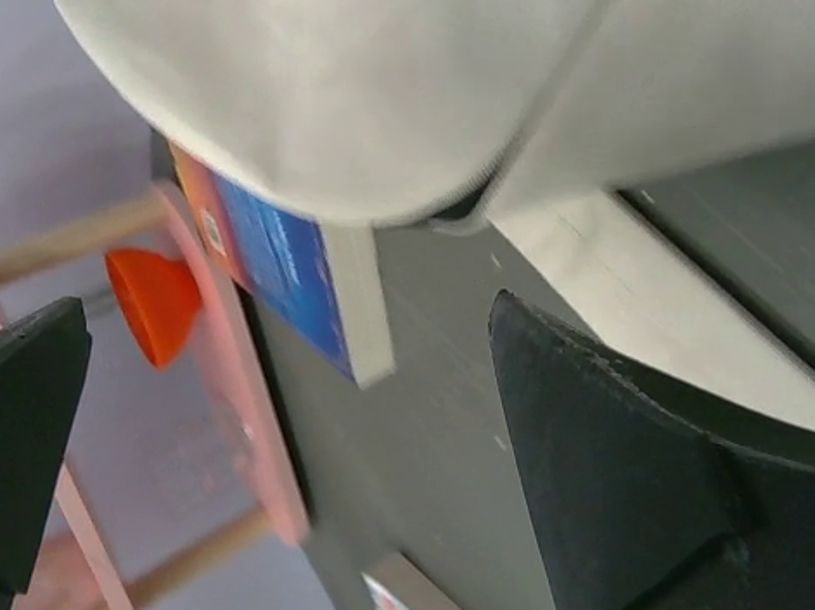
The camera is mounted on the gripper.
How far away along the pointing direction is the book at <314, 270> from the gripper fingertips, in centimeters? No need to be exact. Still 12 cm.
